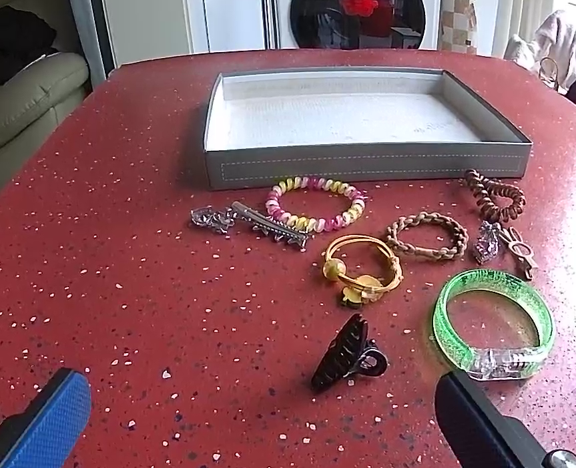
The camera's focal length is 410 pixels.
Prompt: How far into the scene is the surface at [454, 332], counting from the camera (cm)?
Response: 19.9 cm

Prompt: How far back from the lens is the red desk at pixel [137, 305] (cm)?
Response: 23.7 cm

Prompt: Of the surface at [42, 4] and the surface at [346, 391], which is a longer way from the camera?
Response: the surface at [42, 4]

